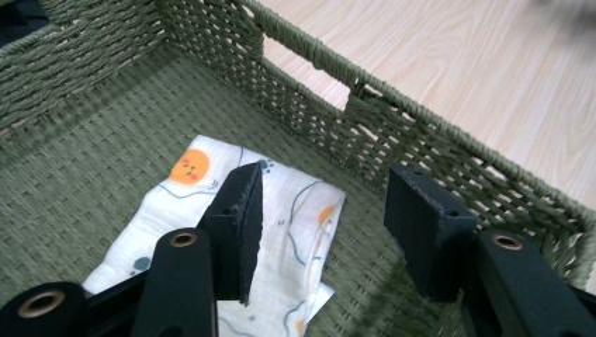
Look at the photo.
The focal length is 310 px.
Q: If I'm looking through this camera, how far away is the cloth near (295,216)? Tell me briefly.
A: 23.6 cm from the camera.
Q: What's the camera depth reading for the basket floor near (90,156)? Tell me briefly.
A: 27.0 cm.
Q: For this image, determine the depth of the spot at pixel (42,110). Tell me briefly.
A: Roughly 28.2 cm from the viewpoint.
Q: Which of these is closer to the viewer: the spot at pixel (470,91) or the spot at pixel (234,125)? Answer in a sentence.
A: The spot at pixel (234,125) is the nearer one.
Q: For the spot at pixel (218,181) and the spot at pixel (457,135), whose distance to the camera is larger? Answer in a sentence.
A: The spot at pixel (218,181) is more distant.
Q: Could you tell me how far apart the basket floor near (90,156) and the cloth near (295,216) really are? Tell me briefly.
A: Best guess: 19.3 cm.
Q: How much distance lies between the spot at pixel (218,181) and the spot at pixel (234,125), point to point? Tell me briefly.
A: Roughly 6.6 cm.
